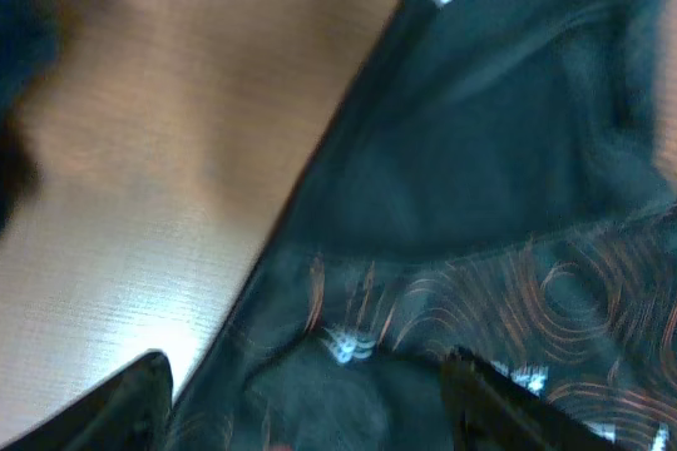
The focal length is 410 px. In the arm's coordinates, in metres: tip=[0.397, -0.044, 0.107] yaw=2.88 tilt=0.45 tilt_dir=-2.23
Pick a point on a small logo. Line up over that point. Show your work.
Small logo: at (350, 345)
Where the gripper would land: (264, 280)
Offset right in the image ≈ 0.047 m
Offset up in the image ≈ -0.036 m
Image right, in the arm's axes = (cos(yaw), sin(yaw)) = (cos(2.88), sin(2.88)) = (-0.966, 0.259)
Image up, in the arm's axes = (-sin(yaw), cos(yaw)) = (-0.259, -0.966)
Move = offset right × image right + offset up × image up = 0.047 × (-0.966, 0.259) + (-0.036) × (-0.259, -0.966) = (-0.036, 0.047) m
Target = tip + move = (0.397, -0.044) + (-0.036, 0.047) = (0.361, 0.003) m
Distance to move = √((-0.036)² + 0.047²) = 0.059 m
Lined up already (within 0.02 m)? 0.059 ≥ 0.02, so no
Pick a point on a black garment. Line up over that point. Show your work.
Black garment: at (484, 232)
Where the gripper would land: (264, 280)
Offset right in the image ≈ 0.124 m
Offset up in the image ≈ 0.025 m
Image right, in the arm's axes = (cos(yaw), sin(yaw)) = (cos(2.88), sin(2.88)) = (-0.966, 0.259)
Image up, in the arm's axes = (-sin(yaw), cos(yaw)) = (-0.259, -0.966)
Move = offset right × image right + offset up × image up = 0.124 × (-0.966, 0.259) + 0.025 × (-0.259, -0.966) = (-0.126, 0.008) m
Target = tip + move = (0.397, -0.044) + (-0.126, 0.008) = (0.271, -0.036) m
Distance to move = √((-0.126)² + 0.008²) = 0.126 m
Lined up already (within 0.02 m)? 0.126 ≥ 0.02, so no
